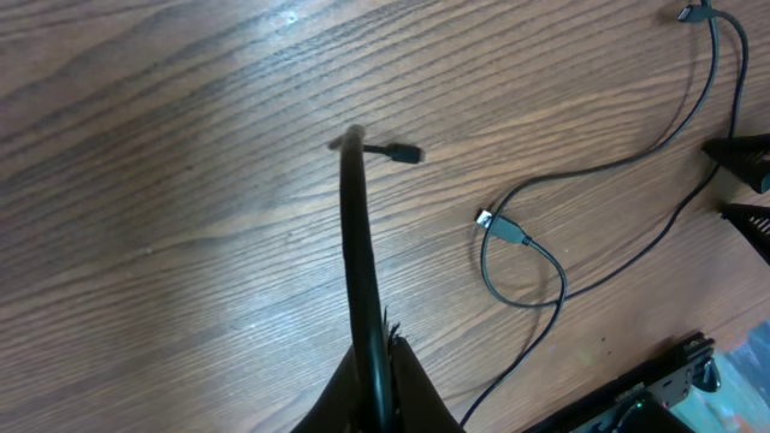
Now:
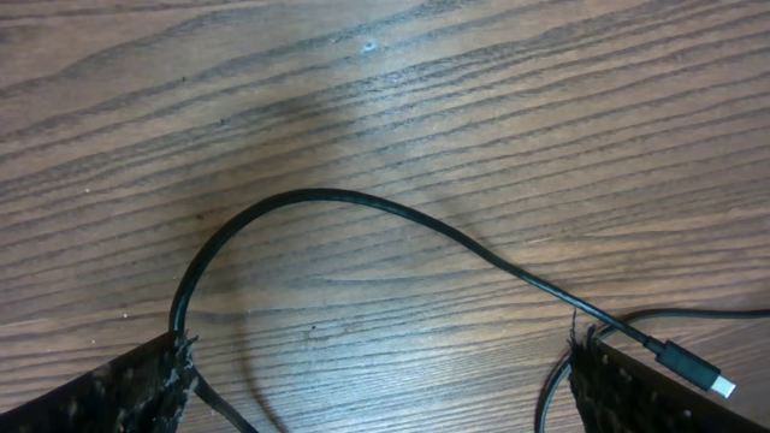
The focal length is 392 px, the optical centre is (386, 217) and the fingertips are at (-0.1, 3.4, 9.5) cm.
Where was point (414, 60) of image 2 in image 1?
[327, 26]
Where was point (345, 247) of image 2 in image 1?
[301, 171]
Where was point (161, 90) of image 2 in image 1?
[139, 76]
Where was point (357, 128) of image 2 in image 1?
[294, 83]
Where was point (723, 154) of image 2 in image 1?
[552, 64]
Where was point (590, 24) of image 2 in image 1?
out of view
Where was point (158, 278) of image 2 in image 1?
[167, 220]
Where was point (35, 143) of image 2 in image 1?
[48, 133]
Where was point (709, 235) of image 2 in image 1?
[549, 122]
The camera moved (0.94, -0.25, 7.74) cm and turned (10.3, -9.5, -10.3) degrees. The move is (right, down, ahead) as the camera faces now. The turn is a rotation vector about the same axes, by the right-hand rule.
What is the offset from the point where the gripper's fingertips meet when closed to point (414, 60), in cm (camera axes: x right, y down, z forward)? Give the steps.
Same point in image 1: (327, 26)
Lens distortion: small
Corrected for the turn = (327, 26) rotated by (-10.3, 9.5, 10.3) degrees = (420, 106)
Disparity in y = 106 - 60 = 46 px
Pixels from centre = 106 - 217 = -111 px
Depth = (focal length · move down - pixels from centre · move ahead) / disparity = (392 · (-0.25) - (-111) · 7.74) / 46 = (-98 - (-859.14)) / 46 = 761.14 / 46 = 16.5 cm
Right of the camera = (x - centre x) · depth / focal length = (414 - 386) · 16.5 / 392 = 1.2 cm
Down from the camera = (y - centre y) · depth / focal length = (60 - 217) · 16.5 / 392 = -6.6 cm
Offset = (right, down, depth) - fingertips = (1.2, -6.6, 16.5) - (-0.1, 3.4, 9.5) = (1.3, -10.0, 7.0) cm
Between the fingers? no
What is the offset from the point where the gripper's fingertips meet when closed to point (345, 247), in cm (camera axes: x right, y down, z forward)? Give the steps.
Same point in image 1: (301, 171)
Lens distortion: small
Corrected for the turn = (301, 171) rotated by (-10.3, 9.5, 10.3) degrees = (371, 233)
Disparity in x = 371 - 345 = 26 px
Pixels from centre = 371 - 386 = -15 px
Depth = (focal length · move right - pixels from centre · move ahead) / disparity = (392 · 0.94 - (-15) · 7.74) / 26 = (368.48 - (-116.1)) / 26 = 484.58 / 26 = 18.6 cm
Right of the camera = (x - centre x) · depth / focal length = (345 - 386) · 18.6 / 392 = -1.9 cm
Down from the camera = (y - centre y) · depth / focal length = (247 - 217) · 18.6 / 392 = 1.4 cm
Offset = (right, down, depth) - fingertips = (-1.9, 1.4, 18.6) - (-0.1, 3.4, 9.5) = (-1.8, -2.0, 9.1) cm
Between the fingers? no
